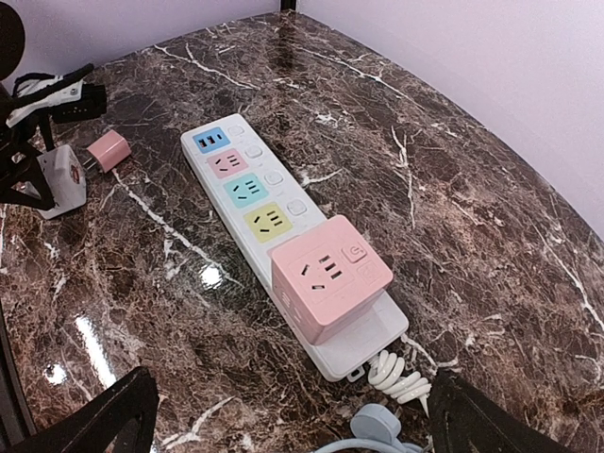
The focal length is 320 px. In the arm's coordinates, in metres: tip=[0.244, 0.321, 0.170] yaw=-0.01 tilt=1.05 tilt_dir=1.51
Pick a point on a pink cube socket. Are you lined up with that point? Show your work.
Pink cube socket: at (330, 273)
Spot straight below the gripper: (277, 409)
Gap right in the image ≈ 0.028 m
Gap up in the image ≈ 0.078 m
Image right, in the arm's axes = (cos(yaw), sin(yaw)) = (cos(-0.01), sin(-0.01)) = (1.000, -0.010)
Image up, in the arm's axes = (-sin(yaw), cos(yaw)) = (0.010, 1.000)
Move = gap right × image right + gap up × image up = 0.028 × (1.000, -0.010) + 0.078 × (0.010, 1.000) = (0.029, 0.078) m
New position = tip + move = (0.244, 0.321) + (0.029, 0.078) = (0.273, 0.399) m
Distance to move = √(0.029² + 0.078²) = 0.083 m
Lined up (within 0.02 m)? 0.083 ≥ 0.02, so no
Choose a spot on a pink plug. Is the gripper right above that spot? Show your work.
Pink plug: at (107, 152)
Spot straight below the gripper: (277, 409)
Gap right in the image ≈ -0.211 m
Gap up in the image ≈ 0.251 m
Image right, in the arm's axes = (cos(yaw), sin(yaw)) = (cos(-0.01), sin(-0.01)) = (1.000, -0.010)
Image up, in the arm's axes = (-sin(yaw), cos(yaw)) = (0.010, 1.000)
Move = gap right × image right + gap up × image up = -0.211 × (1.000, -0.010) + 0.251 × (0.010, 1.000) = (-0.208, 0.253) m
New position = tip + move = (0.244, 0.321) + (-0.208, 0.253) = (0.036, 0.574) m
Distance to move = √((-0.208)² + 0.253²) = 0.328 m
Lined up (within 0.02 m)? 0.328 ≥ 0.02, so no
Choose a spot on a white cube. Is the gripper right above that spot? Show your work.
White cube: at (62, 180)
Spot straight below the gripper: (277, 409)
Gap right in the image ≈ -0.231 m
Gap up in the image ≈ 0.185 m
Image right, in the arm's axes = (cos(yaw), sin(yaw)) = (cos(-0.01), sin(-0.01)) = (1.000, -0.010)
Image up, in the arm's axes = (-sin(yaw), cos(yaw)) = (0.010, 1.000)
Move = gap right × image right + gap up × image up = -0.231 × (1.000, -0.010) + 0.185 × (0.010, 1.000) = (-0.229, 0.187) m
New position = tip + move = (0.244, 0.321) + (-0.229, 0.187) = (0.015, 0.508) m
Distance to move = √((-0.229)² + 0.187²) = 0.296 m
Lined up (within 0.02 m)? 0.296 ≥ 0.02, so no
